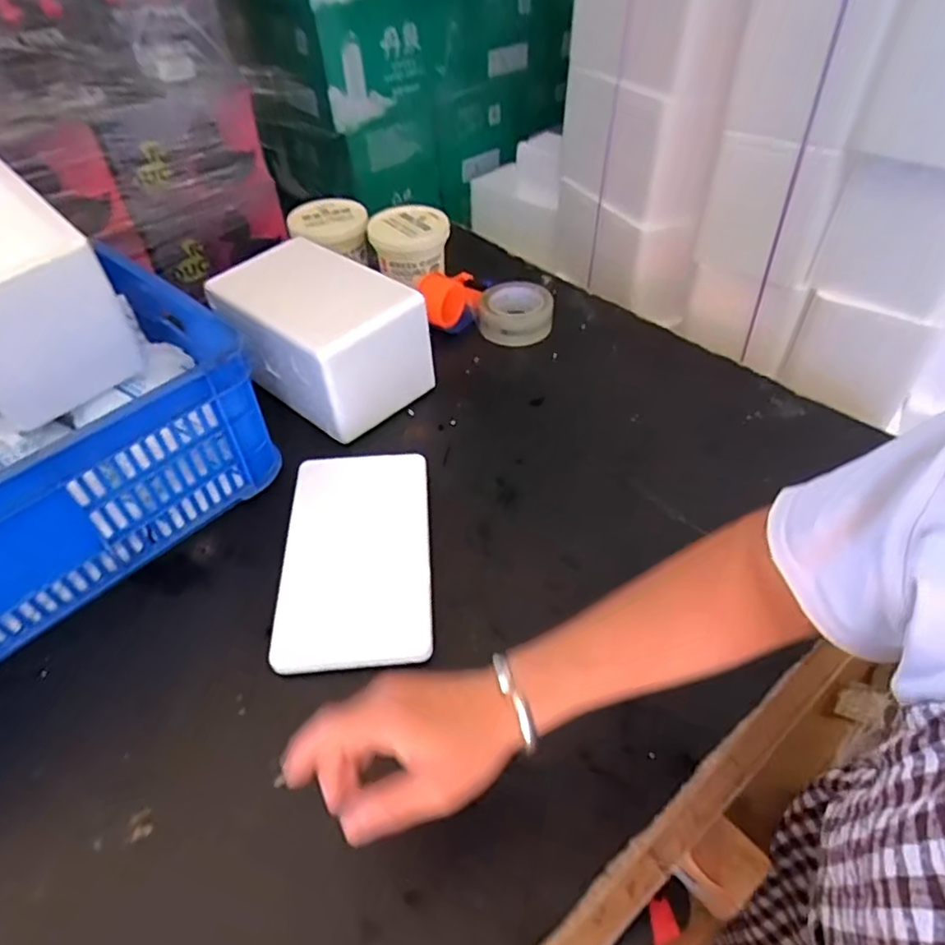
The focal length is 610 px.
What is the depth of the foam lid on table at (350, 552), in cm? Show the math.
Edge pixels: (350, 457), (350, 669)
True size ≈ 22.0 cm
Size in the image = 669 − 457 = 212 px
Depth = focal length × true size ÷ size in the image = 610 × 22.0 ÷ 212 = 63.3 cm
